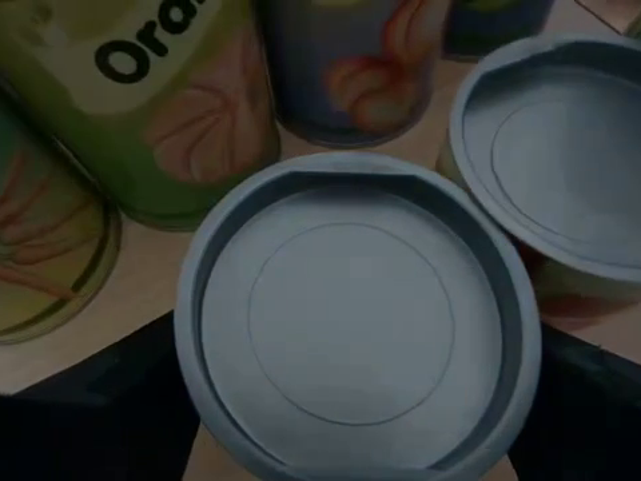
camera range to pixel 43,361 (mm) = 134
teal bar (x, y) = Not in the image.
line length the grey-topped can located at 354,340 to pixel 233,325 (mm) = 22
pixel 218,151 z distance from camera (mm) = 122
